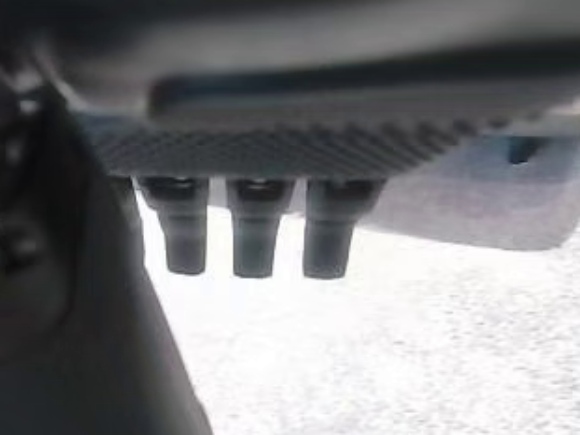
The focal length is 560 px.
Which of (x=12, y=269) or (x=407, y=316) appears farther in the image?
(x=407, y=316)

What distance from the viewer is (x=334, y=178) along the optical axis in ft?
0.307

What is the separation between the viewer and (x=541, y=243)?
24.36 inches

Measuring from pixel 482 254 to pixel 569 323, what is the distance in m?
0.119

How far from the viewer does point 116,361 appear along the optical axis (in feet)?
0.207

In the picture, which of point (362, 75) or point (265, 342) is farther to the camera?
point (265, 342)

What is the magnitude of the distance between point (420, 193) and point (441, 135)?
0.667 meters

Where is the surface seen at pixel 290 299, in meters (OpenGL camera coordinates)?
(0.001, -0.092, -0.626)

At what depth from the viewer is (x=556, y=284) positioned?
570 millimetres

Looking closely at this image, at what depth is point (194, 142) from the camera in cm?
7.9

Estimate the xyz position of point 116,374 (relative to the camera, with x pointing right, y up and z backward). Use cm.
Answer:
(-2.0, -1.8, -6.3)

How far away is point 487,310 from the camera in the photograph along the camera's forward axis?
1.841 feet

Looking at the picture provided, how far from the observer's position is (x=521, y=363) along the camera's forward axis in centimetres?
50.7

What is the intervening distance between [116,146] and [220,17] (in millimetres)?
32

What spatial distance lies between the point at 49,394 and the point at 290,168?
0.159ft

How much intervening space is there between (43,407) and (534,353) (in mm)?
524

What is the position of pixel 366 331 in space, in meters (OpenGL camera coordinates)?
(0.078, -0.115, -0.570)

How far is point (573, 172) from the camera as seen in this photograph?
69.9cm

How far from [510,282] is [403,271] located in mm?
102

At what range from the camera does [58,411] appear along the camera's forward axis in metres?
0.058
